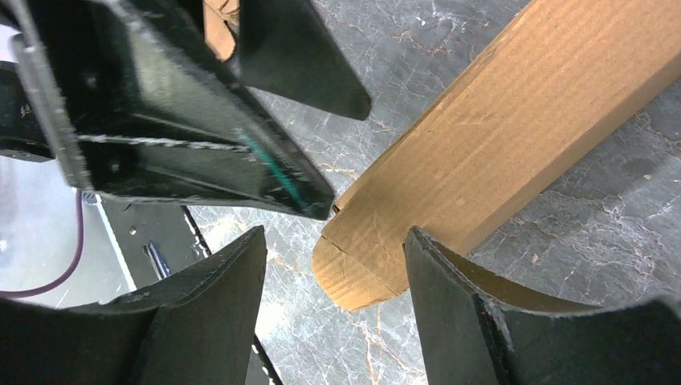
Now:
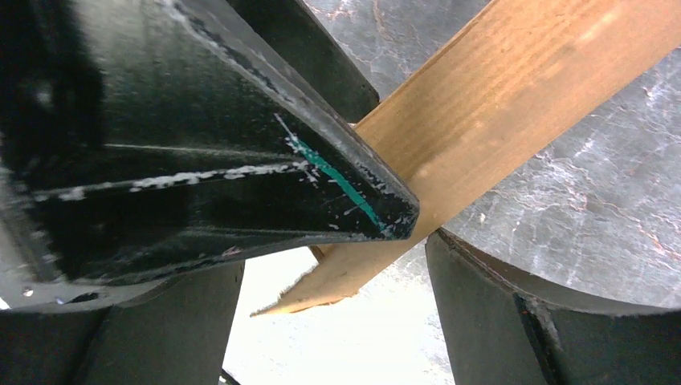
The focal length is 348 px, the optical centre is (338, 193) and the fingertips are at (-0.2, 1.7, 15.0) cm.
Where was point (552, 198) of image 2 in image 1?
[615, 255]
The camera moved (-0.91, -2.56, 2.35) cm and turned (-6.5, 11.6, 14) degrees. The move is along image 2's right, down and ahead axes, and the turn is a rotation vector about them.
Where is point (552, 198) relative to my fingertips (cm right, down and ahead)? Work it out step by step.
Same point in image 1: (615, 255)
Lens distortion: small
Without the rotation = (615, 255) rotated by (6.5, -11.6, -14) degrees = (516, 158)
Disparity in y = 158 - 198 = -40 px
Pixels from centre = 158 - 193 = -35 px
Depth = (focal length · move down - pixels from centre · move ahead) / disparity = (348 · (-2.56) - (-35) · 2.35) / (-40) = (-890.88 - (-82.25)) / (-40) = -808.63 / (-40) = 20.2 cm
Right of the camera = (x - centre x) · depth / focal length = (552 - 338) · 20.2 / 348 = 12.4 cm
Down from the camera = (y - centre y) · depth / focal length = (198 - 193) · 20.2 / 348 = 0.3 cm
From the fingertips = (right, down, depth) - fingertips = (12.4, 0.3, 20.2) - (-0.2, 1.7, 15.0) = (12.6, -1.4, 5.2) cm
Between the fingers? no
